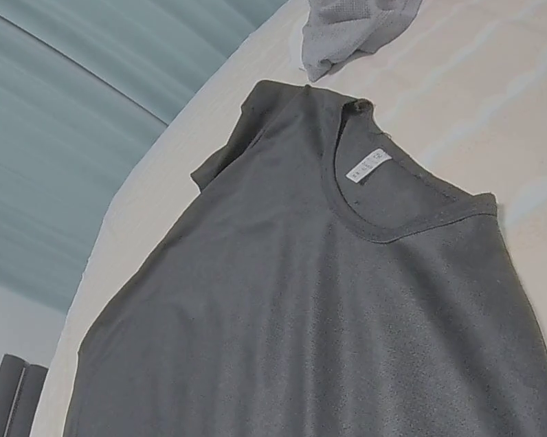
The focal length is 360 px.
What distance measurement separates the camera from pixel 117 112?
5.465ft

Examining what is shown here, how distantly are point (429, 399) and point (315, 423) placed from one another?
0.06 metres

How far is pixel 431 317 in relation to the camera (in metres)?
0.15

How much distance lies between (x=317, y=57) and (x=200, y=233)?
0.820 feet

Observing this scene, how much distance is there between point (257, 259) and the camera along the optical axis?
30.0 centimetres

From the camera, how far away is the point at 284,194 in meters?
0.33

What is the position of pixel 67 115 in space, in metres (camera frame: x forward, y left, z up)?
(1.645, 0.973, 0.543)

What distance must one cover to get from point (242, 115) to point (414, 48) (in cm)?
21.8

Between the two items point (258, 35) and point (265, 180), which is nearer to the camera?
point (265, 180)

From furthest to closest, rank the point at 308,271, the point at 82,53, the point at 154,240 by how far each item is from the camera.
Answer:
the point at 82,53 > the point at 154,240 > the point at 308,271

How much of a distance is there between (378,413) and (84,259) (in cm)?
243.3

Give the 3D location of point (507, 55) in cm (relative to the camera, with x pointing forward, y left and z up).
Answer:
(23.5, -16.4, 13.0)

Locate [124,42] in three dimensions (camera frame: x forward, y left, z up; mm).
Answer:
(1488, 624, 783)

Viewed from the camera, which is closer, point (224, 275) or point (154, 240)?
point (224, 275)

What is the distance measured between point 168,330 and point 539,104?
367 millimetres

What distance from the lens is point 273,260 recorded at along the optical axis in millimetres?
281

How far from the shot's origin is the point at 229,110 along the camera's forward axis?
727 mm

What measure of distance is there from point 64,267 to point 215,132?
203.8 cm

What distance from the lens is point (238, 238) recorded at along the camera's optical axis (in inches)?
13.71

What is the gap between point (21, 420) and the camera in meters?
1.68

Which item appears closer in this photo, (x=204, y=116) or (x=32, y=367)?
(x=204, y=116)

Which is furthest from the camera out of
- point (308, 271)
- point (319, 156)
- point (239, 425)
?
point (319, 156)

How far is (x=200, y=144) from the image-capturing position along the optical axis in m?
0.74
